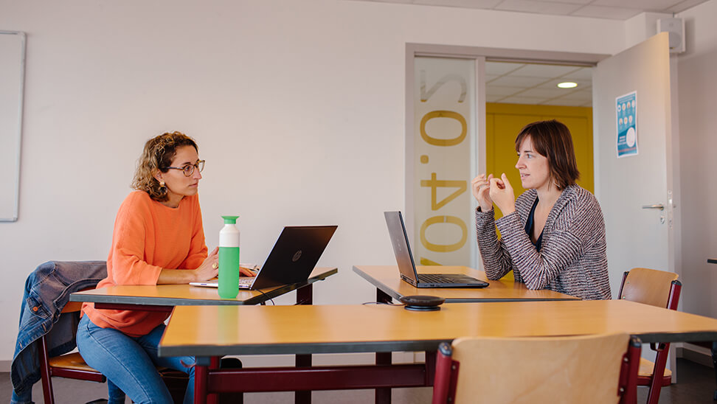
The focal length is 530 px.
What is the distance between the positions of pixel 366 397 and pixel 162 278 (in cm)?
154

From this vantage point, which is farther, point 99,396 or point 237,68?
point 237,68

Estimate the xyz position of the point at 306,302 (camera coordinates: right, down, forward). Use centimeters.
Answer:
(-24, 47, 247)

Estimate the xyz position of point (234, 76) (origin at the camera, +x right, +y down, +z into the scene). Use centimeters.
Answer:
(-86, -87, 367)

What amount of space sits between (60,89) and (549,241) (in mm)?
3181

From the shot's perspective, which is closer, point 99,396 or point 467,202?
point 99,396

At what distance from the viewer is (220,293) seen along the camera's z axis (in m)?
1.62

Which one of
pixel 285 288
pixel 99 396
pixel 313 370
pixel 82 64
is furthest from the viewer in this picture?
pixel 82 64

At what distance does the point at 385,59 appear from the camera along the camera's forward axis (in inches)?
151

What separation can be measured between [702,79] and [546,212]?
8.75ft

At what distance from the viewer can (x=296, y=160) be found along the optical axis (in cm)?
372

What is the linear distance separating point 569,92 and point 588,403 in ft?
20.8

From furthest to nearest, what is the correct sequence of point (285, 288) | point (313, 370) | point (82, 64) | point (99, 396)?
point (82, 64) > point (99, 396) > point (285, 288) > point (313, 370)

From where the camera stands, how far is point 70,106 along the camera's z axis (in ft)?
11.4

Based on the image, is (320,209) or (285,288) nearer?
(285,288)

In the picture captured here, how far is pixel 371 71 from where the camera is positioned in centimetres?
382

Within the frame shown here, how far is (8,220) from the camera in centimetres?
338

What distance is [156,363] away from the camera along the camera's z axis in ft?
6.21

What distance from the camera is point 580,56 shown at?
4.11 meters

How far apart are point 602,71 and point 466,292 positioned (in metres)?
3.03

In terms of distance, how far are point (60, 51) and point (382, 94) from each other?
217 cm

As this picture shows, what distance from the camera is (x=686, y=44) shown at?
13.3 ft

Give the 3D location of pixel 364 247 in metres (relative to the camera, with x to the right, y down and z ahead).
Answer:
(0.04, 0.32, 3.78)
